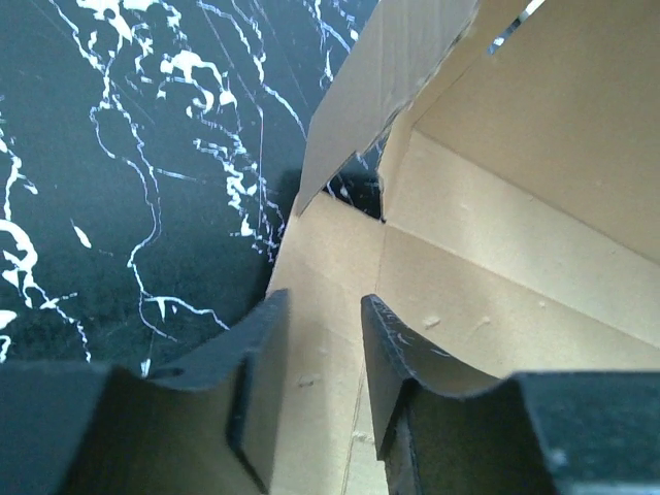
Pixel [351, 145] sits 5.9 inches from the camera.
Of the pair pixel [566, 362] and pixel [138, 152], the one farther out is pixel [566, 362].
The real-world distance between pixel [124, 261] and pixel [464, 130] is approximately 7.4 inches.
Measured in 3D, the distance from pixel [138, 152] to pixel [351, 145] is 4.0 inches.
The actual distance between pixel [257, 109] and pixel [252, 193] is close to 2.2 inches.
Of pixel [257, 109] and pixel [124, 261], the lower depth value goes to pixel [124, 261].
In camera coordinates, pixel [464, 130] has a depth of 9.0 inches.
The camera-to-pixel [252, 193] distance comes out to 7.9 inches.
